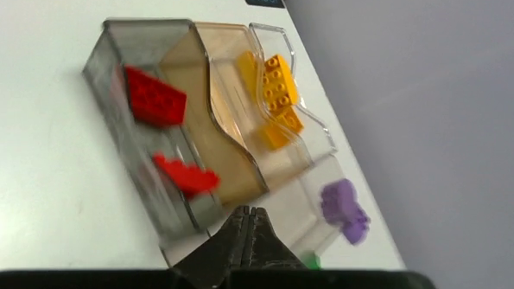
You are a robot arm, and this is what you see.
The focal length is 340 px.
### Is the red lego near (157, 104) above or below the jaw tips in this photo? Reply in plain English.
In the photo, the red lego near (157, 104) is above the jaw tips.

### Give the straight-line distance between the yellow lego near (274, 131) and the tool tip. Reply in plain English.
Looks like 0.237 m.

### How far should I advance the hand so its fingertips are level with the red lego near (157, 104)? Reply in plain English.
That'd be 0.147 m.

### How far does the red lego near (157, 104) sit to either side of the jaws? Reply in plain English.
0.085 m left.

